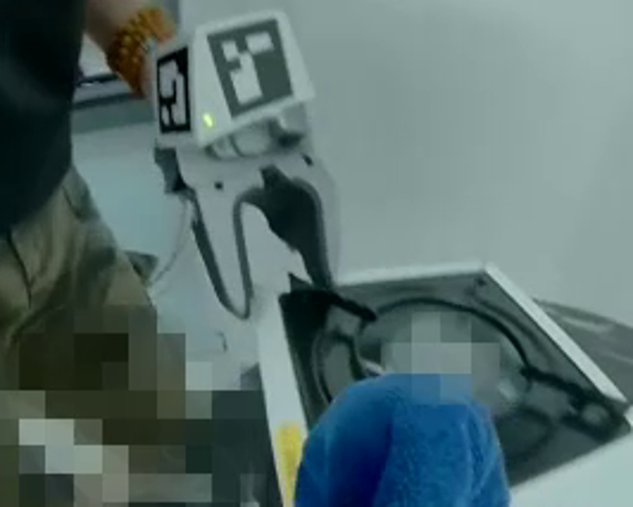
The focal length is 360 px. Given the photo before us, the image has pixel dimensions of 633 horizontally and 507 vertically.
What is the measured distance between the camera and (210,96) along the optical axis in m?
0.202

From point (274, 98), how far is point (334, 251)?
12.6cm

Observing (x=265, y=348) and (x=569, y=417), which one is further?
(x=265, y=348)

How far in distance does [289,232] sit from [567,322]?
38.5 centimetres

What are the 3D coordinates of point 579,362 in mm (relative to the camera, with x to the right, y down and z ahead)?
(204, 78, 223)

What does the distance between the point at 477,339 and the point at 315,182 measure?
0.177 metres

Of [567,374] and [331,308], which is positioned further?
[331,308]

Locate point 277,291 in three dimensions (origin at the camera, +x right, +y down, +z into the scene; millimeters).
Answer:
(-34, 32, 314)

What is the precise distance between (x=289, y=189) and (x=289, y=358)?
0.423ft

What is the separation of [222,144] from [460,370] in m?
0.222

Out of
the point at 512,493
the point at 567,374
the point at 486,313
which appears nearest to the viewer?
the point at 512,493

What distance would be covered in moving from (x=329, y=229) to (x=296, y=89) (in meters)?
0.109

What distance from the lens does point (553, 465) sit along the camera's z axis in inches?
6.05

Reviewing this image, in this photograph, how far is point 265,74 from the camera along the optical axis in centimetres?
21.9

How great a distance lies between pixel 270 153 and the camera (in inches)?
10.37

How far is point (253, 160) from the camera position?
0.842 feet

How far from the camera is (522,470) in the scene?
15.4cm

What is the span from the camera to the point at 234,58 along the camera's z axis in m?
0.206

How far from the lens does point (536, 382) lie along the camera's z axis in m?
0.208

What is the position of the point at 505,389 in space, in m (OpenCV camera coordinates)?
(0.127, 0.089, 0.208)

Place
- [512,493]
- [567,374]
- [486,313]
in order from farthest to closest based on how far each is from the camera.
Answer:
[486,313] → [567,374] → [512,493]

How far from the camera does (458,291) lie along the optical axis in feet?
1.010

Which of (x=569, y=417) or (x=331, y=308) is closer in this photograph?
(x=569, y=417)
